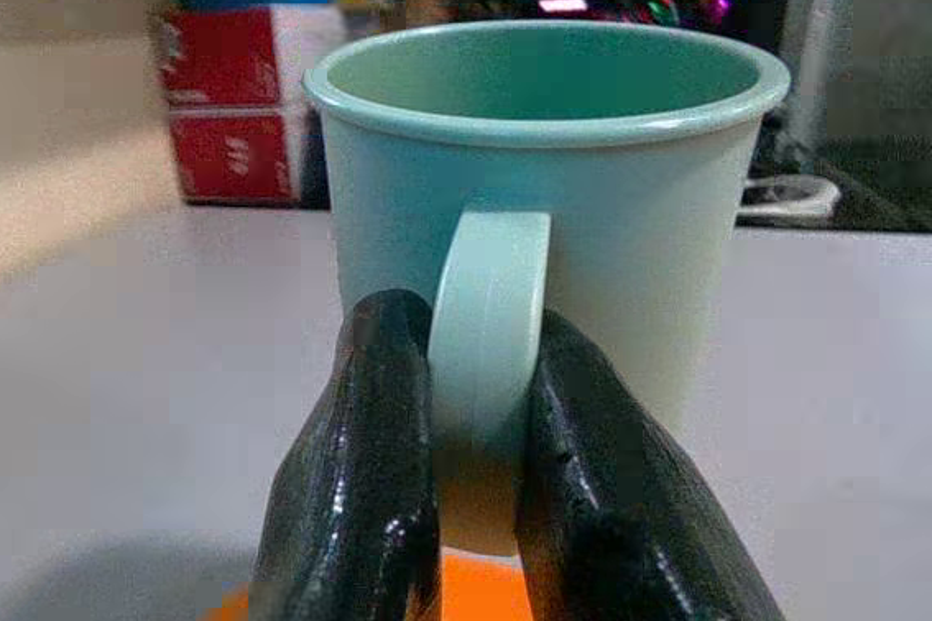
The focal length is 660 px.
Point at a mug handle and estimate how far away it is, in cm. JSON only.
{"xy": [484, 337], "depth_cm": 7.3}
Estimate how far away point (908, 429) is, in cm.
30.2
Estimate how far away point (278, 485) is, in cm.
6.5
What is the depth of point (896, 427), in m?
0.304
